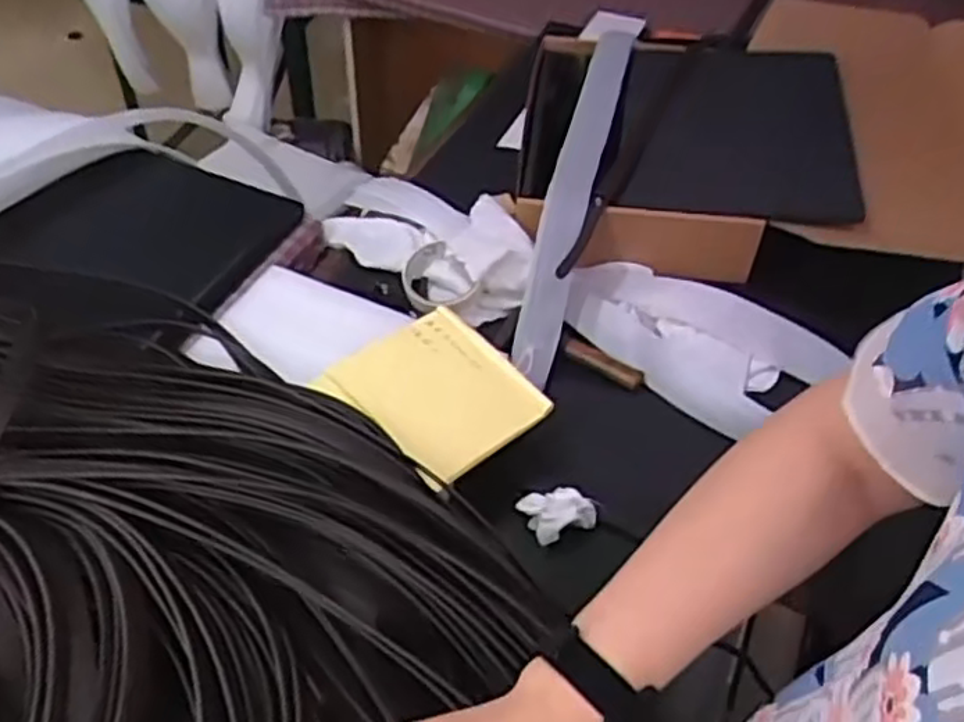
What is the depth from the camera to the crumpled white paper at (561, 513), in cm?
72.4
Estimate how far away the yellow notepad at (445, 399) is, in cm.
73.7
